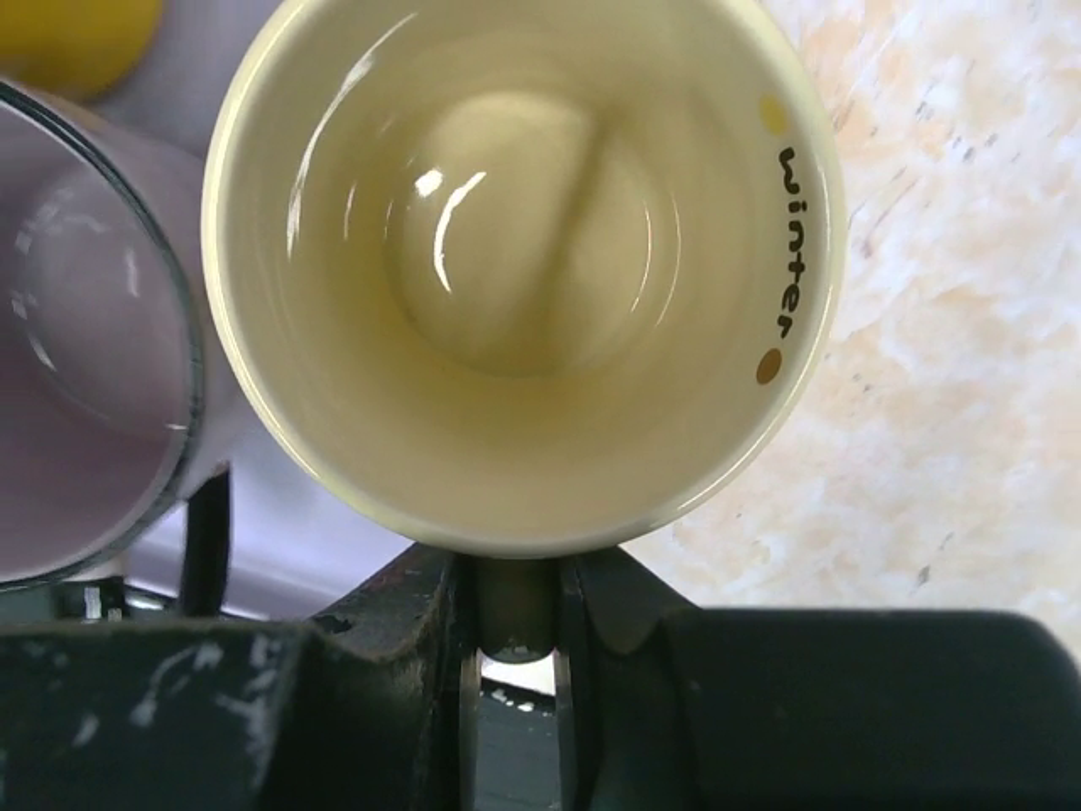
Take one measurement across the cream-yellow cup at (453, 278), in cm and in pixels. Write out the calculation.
Physical size: about 8.2 cm
Edges: (208, 278), (840, 278)
Size in the image = 840 - 208 = 632 px
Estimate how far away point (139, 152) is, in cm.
11.5
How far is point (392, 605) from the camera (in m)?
0.083
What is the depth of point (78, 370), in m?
0.180
